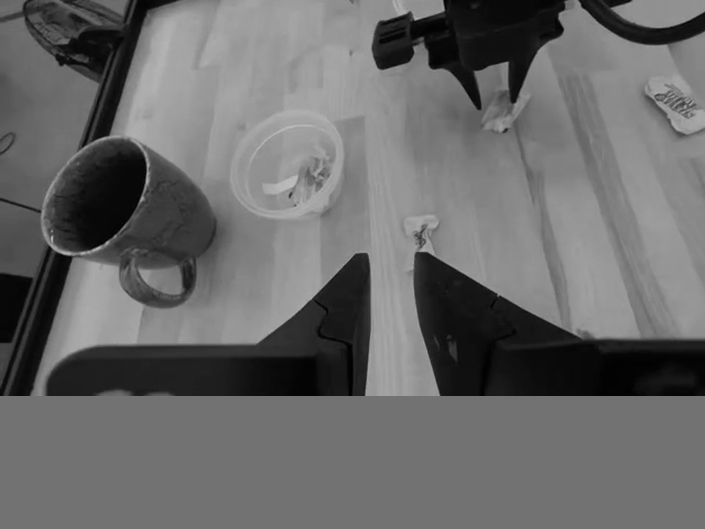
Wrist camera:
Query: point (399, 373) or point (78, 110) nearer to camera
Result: point (399, 373)
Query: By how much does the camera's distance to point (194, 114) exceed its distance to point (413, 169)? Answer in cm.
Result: 10.4
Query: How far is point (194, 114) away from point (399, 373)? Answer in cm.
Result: 37.6
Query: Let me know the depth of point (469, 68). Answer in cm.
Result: 25.0
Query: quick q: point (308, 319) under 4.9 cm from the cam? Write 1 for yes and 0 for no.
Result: 0
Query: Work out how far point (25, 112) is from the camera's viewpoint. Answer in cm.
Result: 193.2
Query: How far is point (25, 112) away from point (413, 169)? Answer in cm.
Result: 249.1
